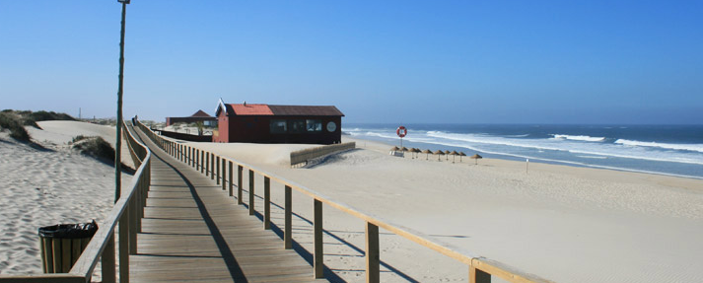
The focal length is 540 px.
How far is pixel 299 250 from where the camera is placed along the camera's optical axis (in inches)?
230

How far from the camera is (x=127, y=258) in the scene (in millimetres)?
4448

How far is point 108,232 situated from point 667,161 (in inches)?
1611

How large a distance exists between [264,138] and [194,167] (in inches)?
764

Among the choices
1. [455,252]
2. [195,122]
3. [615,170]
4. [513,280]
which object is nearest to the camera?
[513,280]

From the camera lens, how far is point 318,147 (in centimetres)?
2621

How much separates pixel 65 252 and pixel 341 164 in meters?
20.6

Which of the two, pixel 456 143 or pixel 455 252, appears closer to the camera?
pixel 455 252

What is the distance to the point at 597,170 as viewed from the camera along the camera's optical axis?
29.0 m

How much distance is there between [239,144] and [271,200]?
2136 cm

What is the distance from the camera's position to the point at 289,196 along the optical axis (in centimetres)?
587

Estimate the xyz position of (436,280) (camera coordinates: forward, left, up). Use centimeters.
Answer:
(674, -106, -174)

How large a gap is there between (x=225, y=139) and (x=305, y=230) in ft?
93.6

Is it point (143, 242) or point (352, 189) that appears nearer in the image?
point (143, 242)

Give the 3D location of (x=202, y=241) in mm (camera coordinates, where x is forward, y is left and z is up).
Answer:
(6151, 1681, -1127)

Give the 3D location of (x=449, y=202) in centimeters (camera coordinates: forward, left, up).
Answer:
(1495, -272, -170)

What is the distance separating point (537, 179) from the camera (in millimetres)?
22028

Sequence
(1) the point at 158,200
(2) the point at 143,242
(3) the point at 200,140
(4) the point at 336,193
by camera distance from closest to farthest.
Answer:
(2) the point at 143,242
(1) the point at 158,200
(4) the point at 336,193
(3) the point at 200,140

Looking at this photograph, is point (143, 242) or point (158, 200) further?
point (158, 200)

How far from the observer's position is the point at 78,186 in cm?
1377

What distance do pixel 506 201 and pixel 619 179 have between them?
11.1 metres

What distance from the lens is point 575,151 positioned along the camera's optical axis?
47571 millimetres

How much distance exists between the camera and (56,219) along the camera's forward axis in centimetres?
983
